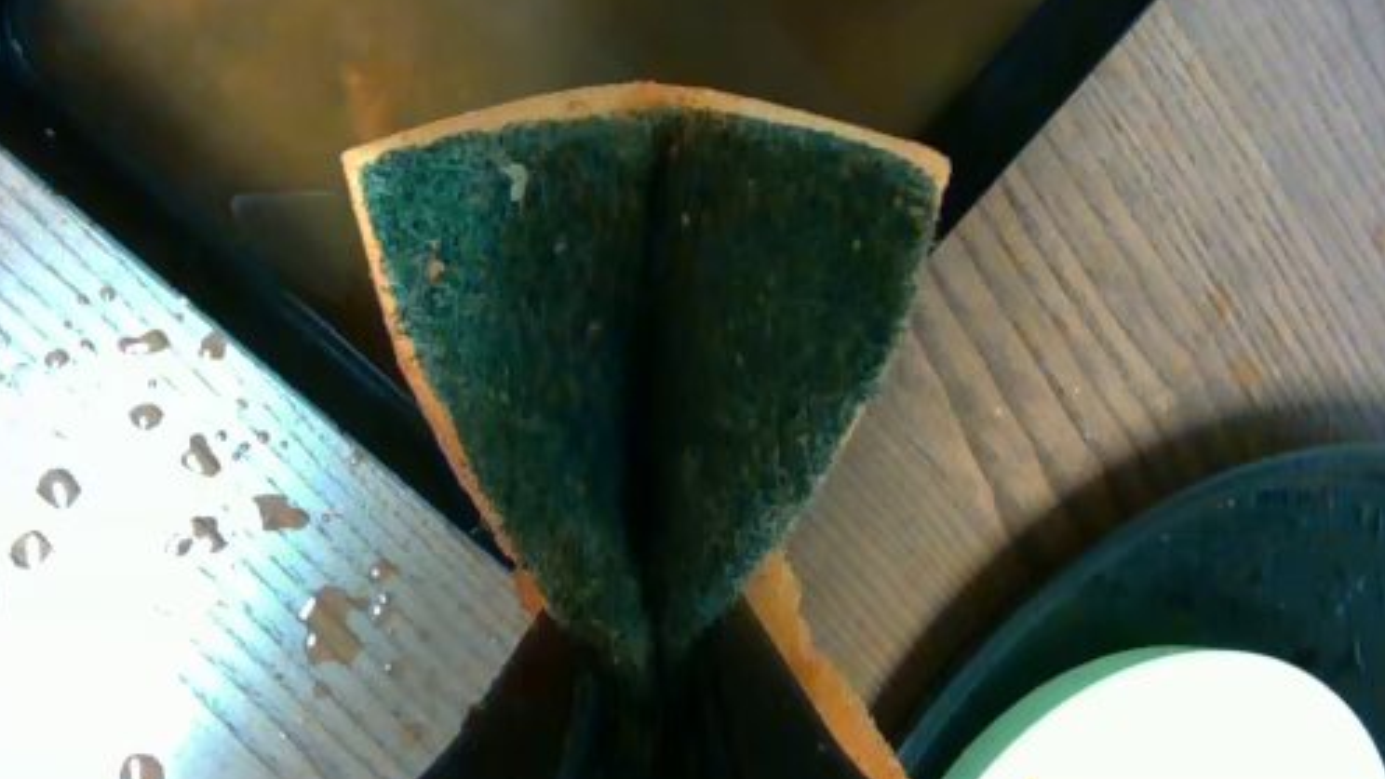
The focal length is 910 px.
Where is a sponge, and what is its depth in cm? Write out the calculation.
Position in the image: (646, 244)
Opposite edges: (439, 432), (910, 293)
Size in pixels = sqrt((910 - 439)**2 + (432 - 293)**2) = 491 px
Physical size ~ 4.0 cm
Distance = focal length * physical size / size in pixels = 910 * 4.0 / 491 = 7.4 cm
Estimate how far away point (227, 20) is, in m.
0.199
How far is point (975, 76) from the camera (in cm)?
24.4
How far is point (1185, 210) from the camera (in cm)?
27.4
